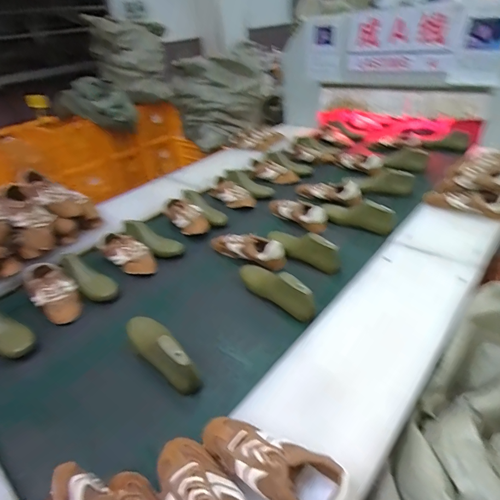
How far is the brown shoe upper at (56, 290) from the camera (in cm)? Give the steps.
Edges: (28, 267), (78, 318)
Real span across the view: about 20.2 cm
Apparent span = sqrt((78 - 28)^2 + (318 - 267)^2) = 71 px
Focal length: about 360 px
Depth = focal length * real span / apparent span = 360 * 20.2 / 71 = 102.4 cm
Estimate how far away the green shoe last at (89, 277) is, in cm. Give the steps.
Edges: (61, 259), (117, 297)
Real span across the view: about 20.4 cm
Apparent span = sqrt((117 - 61)^2 + (297 - 259)^2) = 68 px
Depth = focal length * real span / apparent span = 360 * 20.4 / 68 = 108.0 cm
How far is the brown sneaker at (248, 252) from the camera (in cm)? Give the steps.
Edges: (212, 238), (286, 262)
Real span across the view: about 24.9 cm
Apparent span = sqrt((286 - 212)^2 + (262 - 238)^2) = 78 px
Depth = focal length * real span / apparent span = 360 * 24.9 / 78 = 114.9 cm
